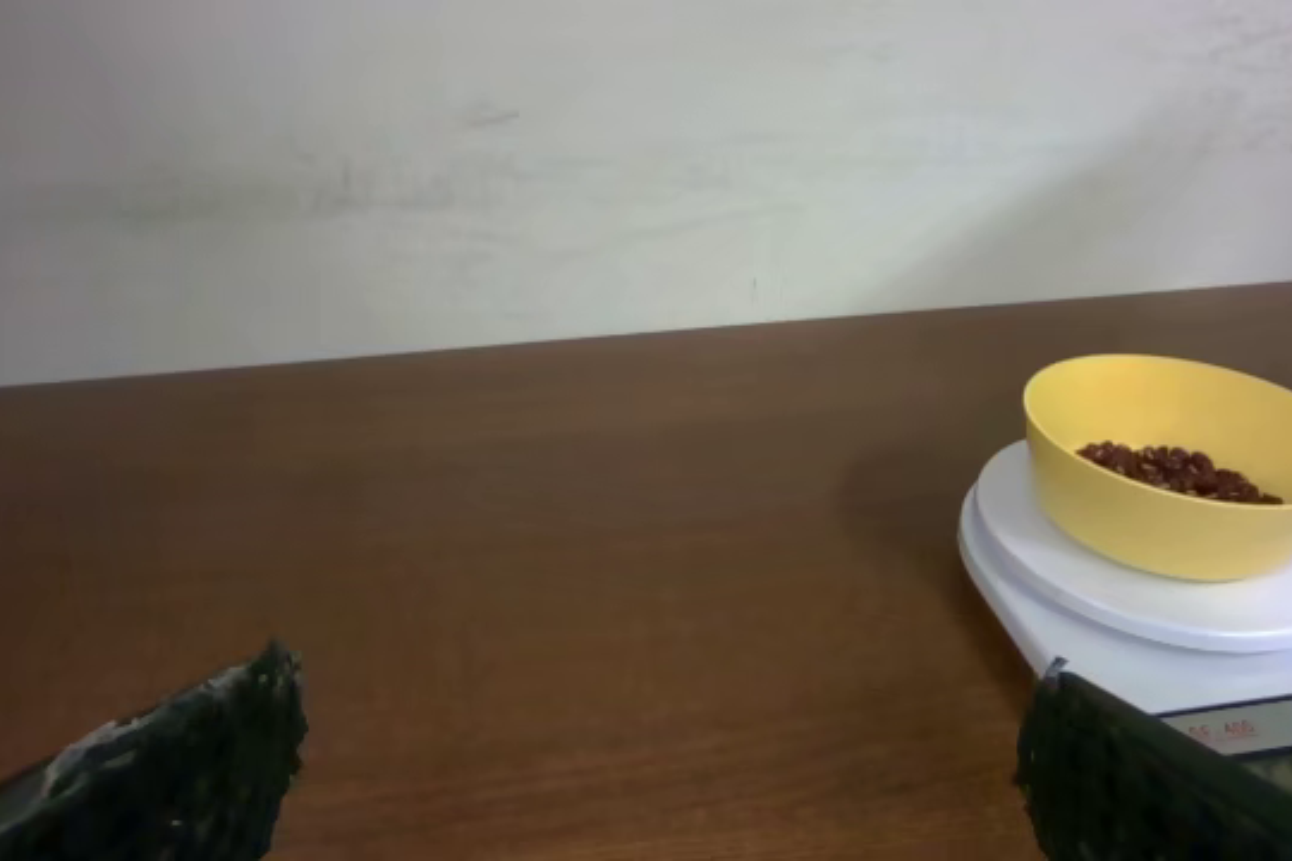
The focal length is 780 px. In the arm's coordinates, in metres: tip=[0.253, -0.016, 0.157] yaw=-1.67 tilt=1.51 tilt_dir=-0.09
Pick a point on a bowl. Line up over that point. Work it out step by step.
Bowl: at (1199, 532)
Where the gripper would land: below the image
Offset right in the image ≈ 0.180 m
Offset up in the image ≈ 0.155 m
Image right, in the arm's axes = (cos(yaw), sin(yaw)) = (cos(-1.67), sin(-1.67)) = (-0.099, -0.995)
Image up, in the arm's axes = (-sin(yaw), cos(yaw)) = (0.995, -0.099)
Move = offset right × image right + offset up × image up = 0.180 × (-0.099, -0.995) + 0.155 × (0.995, -0.099) = (0.136, -0.194) m
Goal = tip + move = (0.253, -0.016) + (0.136, -0.194) = (0.389, -0.210) m
Length of the move = √(0.136² + (-0.194)²) = 0.237 m
Already lined up (within 0.02 m)? 0.237 ≥ 0.02, so no
